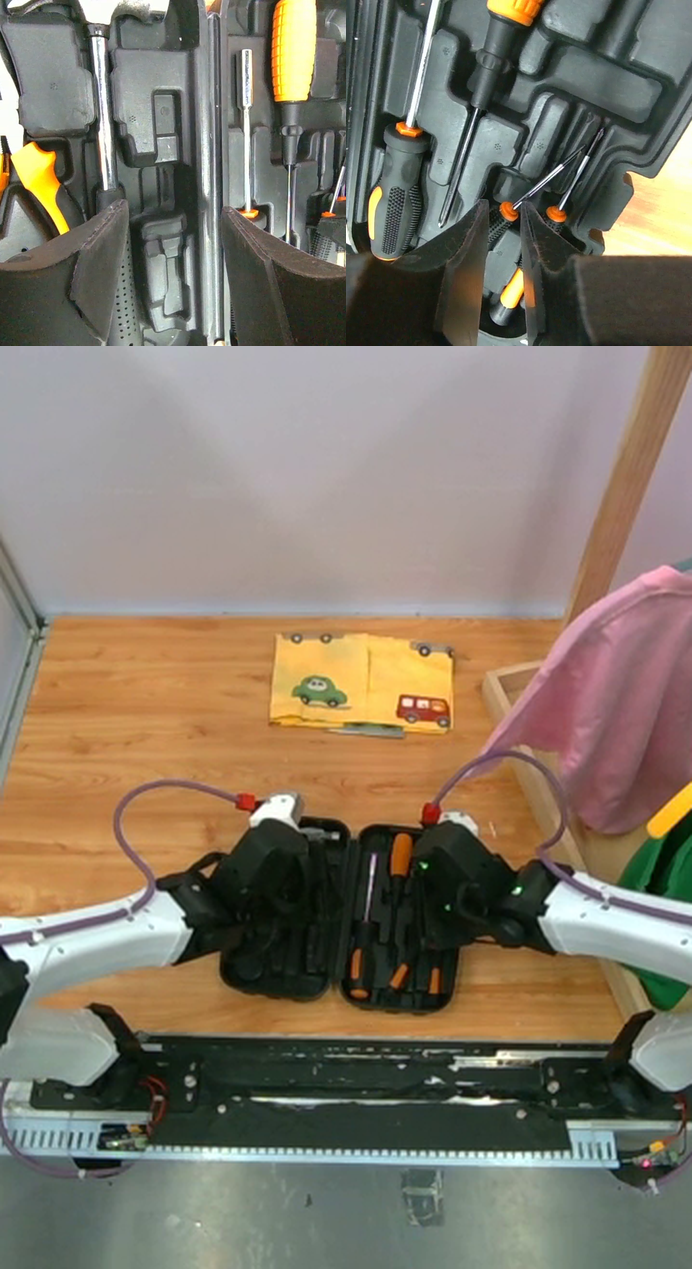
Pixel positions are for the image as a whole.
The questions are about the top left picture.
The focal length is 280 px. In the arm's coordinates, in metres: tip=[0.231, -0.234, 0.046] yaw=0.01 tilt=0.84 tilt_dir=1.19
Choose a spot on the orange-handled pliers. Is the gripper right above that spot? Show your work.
Orange-handled pliers: at (4, 173)
Spot straight below the gripper: (154, 199)
Offset right in the image ≈ -0.079 m
Offset up in the image ≈ 0.020 m
Image right, in the arm's axes = (cos(yaw), sin(yaw)) = (cos(0.01), sin(0.01)) = (1.000, 0.010)
Image up, in the arm's axes = (-sin(yaw), cos(yaw)) = (-0.010, 1.000)
Move = offset right × image right + offset up × image up = -0.079 × (1.000, 0.010) + 0.020 × (-0.010, 1.000) = (-0.079, 0.019) m
Target = tip + move = (0.231, -0.234) + (-0.079, 0.019) = (0.152, -0.215) m
Length of the move = √((-0.079)² + 0.019²) = 0.081 m
Lined up (within 0.02 m)? 0.081 ≥ 0.02, so no
